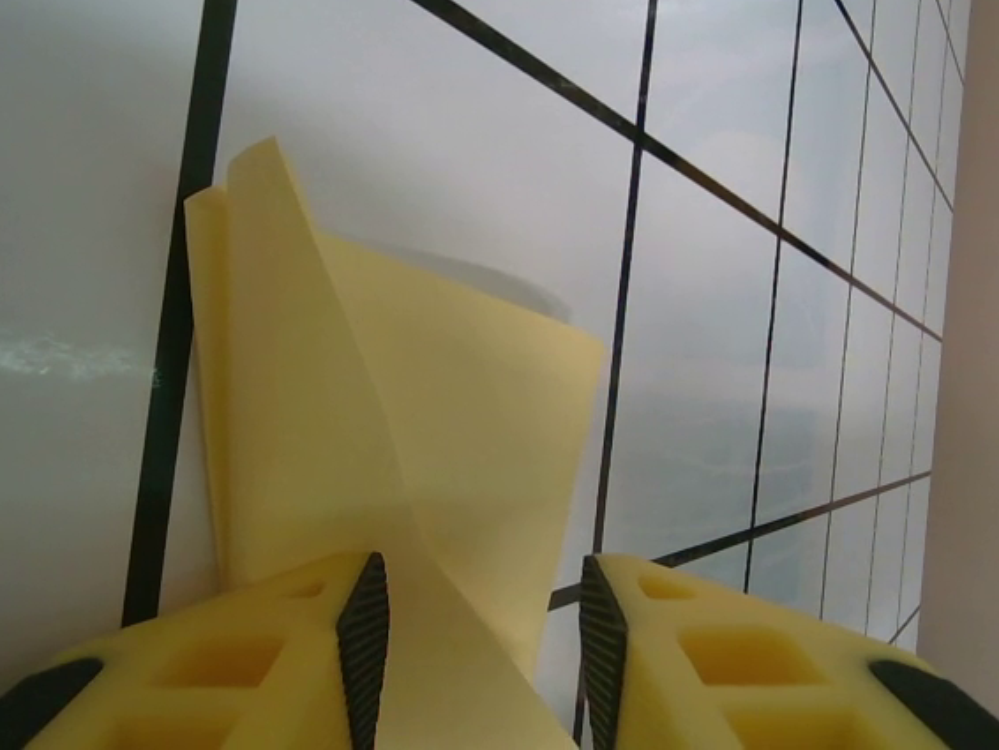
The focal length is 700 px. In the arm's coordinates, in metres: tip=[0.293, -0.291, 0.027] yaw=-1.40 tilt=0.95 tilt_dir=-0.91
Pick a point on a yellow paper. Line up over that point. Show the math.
Yellow paper: pixel (406, 415)
Spot straight below the gripper: (357, 540)
Error right in the picture ≈ 0.012 m
Error up in the picture ≈ 0.018 m
Picture right, in the arm's axes = (cos(yaw), sin(yaw)) = (cos(-1.40), sin(-1.40)) = (0.170, -0.985)
Picture up, in the arm's axes = (-sin(yaw), cos(yaw)) = (0.985, 0.170)
Move = error right × picture right + error up × picture up = 0.012 × (0.170, -0.985) + 0.018 × (0.985, 0.170) = (0.020, -0.009) m
New position = tip + move = (0.293, -0.291) + (0.020, -0.009) = (0.313, -0.300) m
Length of the move = √(0.020² + (-0.009)²) = 0.022 m
Lined up already (within 0.02 m)? 0.022 ≥ 0.02, so no
